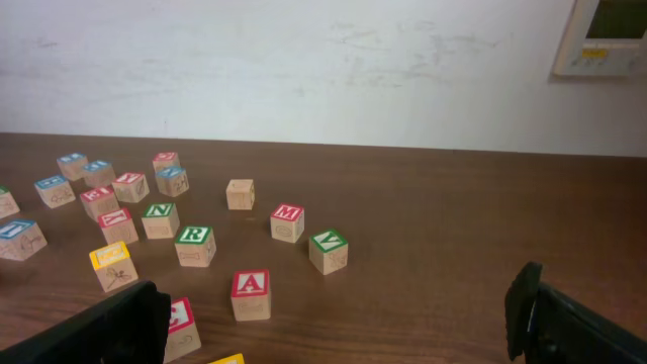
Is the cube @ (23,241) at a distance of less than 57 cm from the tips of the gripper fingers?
Yep

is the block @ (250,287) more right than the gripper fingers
Nope

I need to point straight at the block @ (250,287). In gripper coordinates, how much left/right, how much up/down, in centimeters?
Left by 6.1 cm, then down by 12.8 cm

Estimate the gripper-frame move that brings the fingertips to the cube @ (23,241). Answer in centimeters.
Left by 31.8 cm, then down by 13.1 cm, then forward by 21.4 cm

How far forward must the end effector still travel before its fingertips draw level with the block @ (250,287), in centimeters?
Approx. 14.5 cm

